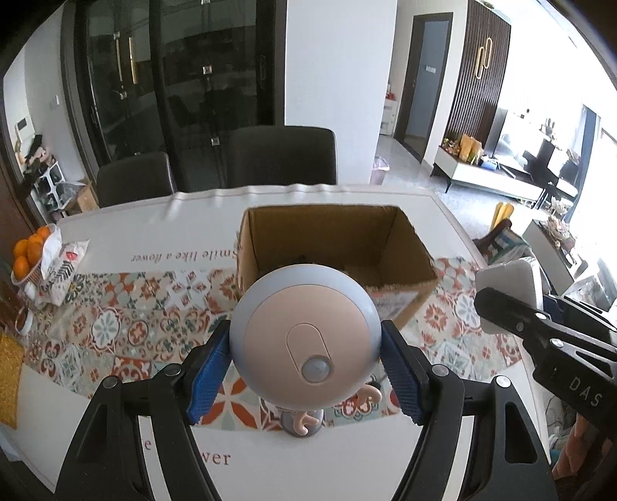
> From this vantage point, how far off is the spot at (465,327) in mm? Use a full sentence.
The distance from the camera to the spot at (465,327) is 370 millimetres.
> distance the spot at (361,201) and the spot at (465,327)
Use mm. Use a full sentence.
Measured point to point, the spot at (361,201) and the spot at (465,327) are 410 millimetres apart.
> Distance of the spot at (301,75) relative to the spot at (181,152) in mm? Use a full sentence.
The estimated distance from the spot at (301,75) to the spot at (181,152) is 948 millimetres.
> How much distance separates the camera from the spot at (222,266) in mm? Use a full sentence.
The spot at (222,266) has a depth from the camera of 450 millimetres.
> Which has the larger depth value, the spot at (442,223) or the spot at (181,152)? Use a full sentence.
Of the two, the spot at (442,223) and the spot at (181,152), the farther is the spot at (181,152).
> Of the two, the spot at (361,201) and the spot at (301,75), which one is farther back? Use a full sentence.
Between the spot at (361,201) and the spot at (301,75), the more distant from the lens is the spot at (301,75).
